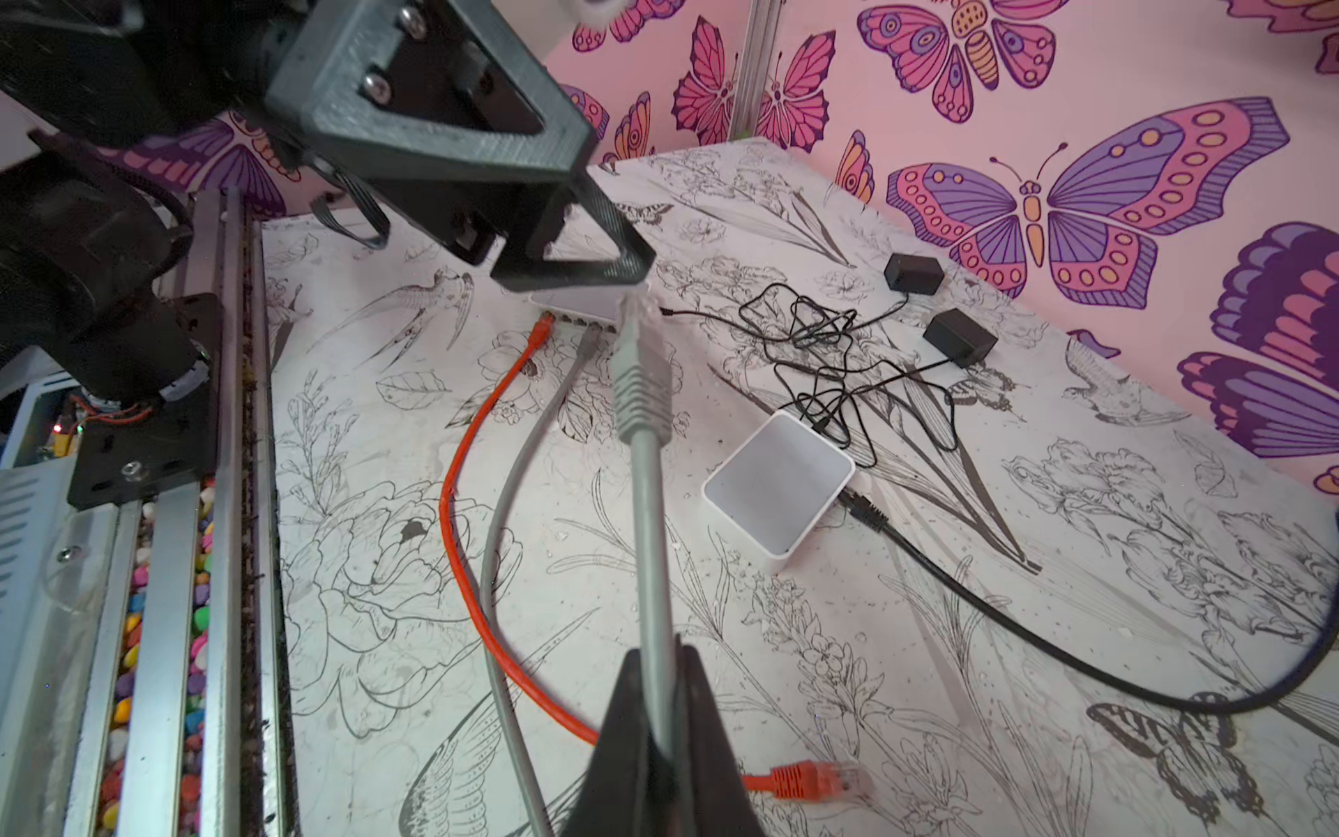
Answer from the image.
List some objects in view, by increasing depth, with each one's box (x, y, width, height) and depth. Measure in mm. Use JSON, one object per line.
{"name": "white square box", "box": [702, 412, 154, 161], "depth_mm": 320}
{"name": "thin black cable", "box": [660, 282, 300, 187], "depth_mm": 402}
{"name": "black power adapter", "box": [924, 308, 73, 60], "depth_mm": 442}
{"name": "black power adapter", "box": [884, 253, 60, 42], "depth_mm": 503}

